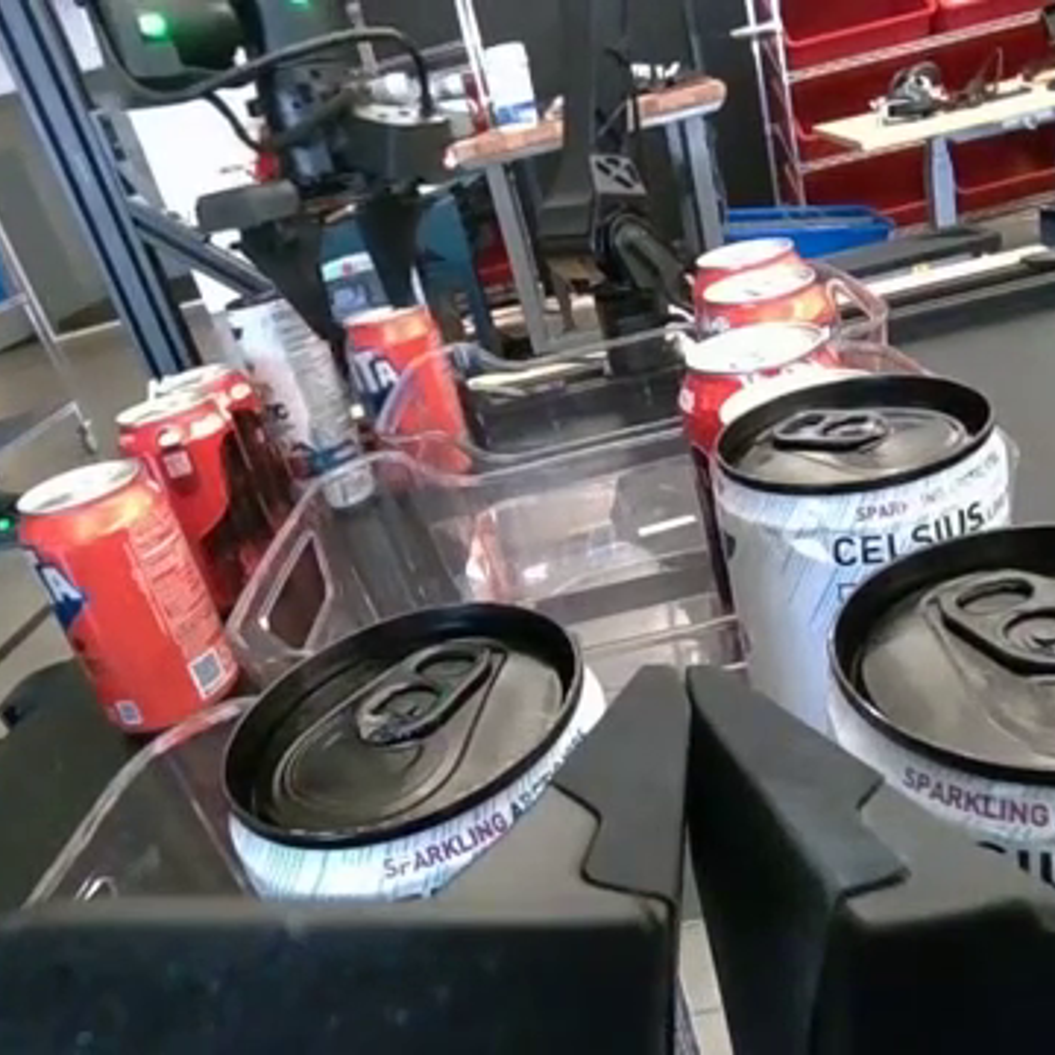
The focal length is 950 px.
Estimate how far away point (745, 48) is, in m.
3.654
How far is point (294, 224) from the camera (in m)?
0.546
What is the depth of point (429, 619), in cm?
15.7
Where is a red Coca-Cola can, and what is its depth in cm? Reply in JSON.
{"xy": [183, 438], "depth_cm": 52.7}
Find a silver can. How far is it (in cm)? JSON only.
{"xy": [865, 464], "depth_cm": 17.5}
